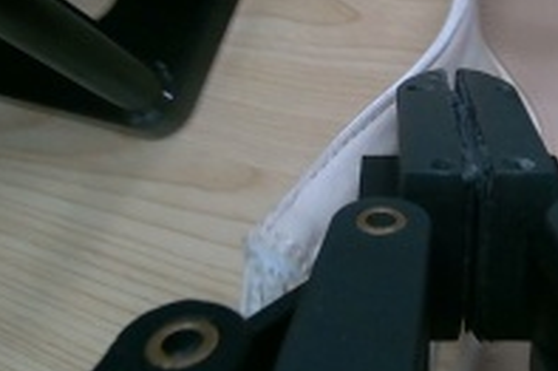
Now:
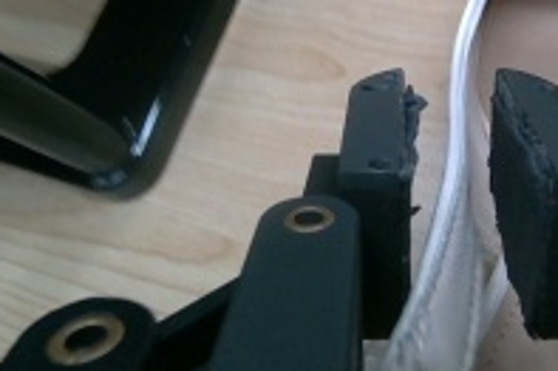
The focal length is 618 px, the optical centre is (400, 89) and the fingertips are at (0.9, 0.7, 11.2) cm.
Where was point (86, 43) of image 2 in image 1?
out of view
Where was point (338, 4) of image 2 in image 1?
out of view
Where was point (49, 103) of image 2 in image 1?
[94, 41]
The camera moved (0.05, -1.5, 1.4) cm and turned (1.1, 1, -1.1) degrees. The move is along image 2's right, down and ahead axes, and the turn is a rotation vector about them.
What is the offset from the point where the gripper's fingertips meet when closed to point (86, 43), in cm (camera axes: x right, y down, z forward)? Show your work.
Same point in image 1: out of view, so can't triangulate
Depth ≈ 19.3 cm
Right of the camera = (x - centre x) * depth / focal length = (86 - 400) * 19.3 / 618 = -9.8 cm
Down from the camera = (y - centre y) * depth / focal length = (43 - 89) * 19.3 / 618 = -1.4 cm
From the fingertips = (right, down, depth) - fingertips = (-9.8, -1.4, 19.3) - (0.9, 0.7, 11.2) = (-10.7, -2.1, 8.1) cm
Would the fingertips close on that exact spot? no
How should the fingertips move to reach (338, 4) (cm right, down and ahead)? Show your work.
Same point in image 1: out of view, so can't triangulate
Depth ≈ 19.4 cm
Right of the camera = (x - centre x) * depth / focal length = (338 - 400) * 19.4 / 618 = -1.9 cm
Down from the camera = (y - centre y) * depth / focal length = (4 - 89) * 19.4 / 618 = -2.7 cm
From the fingertips = (right, down, depth) - fingertips = (-1.9, -2.7, 19.4) - (0.9, 0.7, 11.2) = (-2.8, -3.4, 8.2) cm
Would the fingertips close on that exact spot? no
